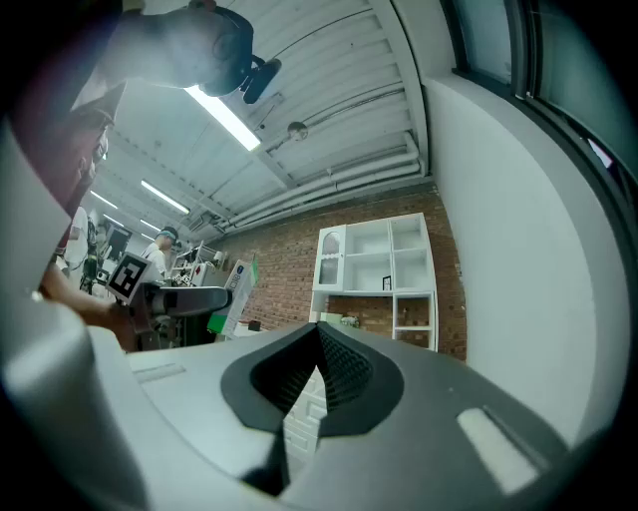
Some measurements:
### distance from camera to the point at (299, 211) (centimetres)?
Maybe 242.6 cm.

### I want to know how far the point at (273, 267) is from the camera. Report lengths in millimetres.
The camera is 2237 mm from the point at (273, 267).

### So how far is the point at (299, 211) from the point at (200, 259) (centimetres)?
Around 232.6 cm, point to point.

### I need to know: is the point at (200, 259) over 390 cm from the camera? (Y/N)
N

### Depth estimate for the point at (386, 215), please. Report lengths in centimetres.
It's roughly 161.9 cm from the lens.

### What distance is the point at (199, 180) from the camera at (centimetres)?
The camera is 227.9 cm from the point at (199, 180).

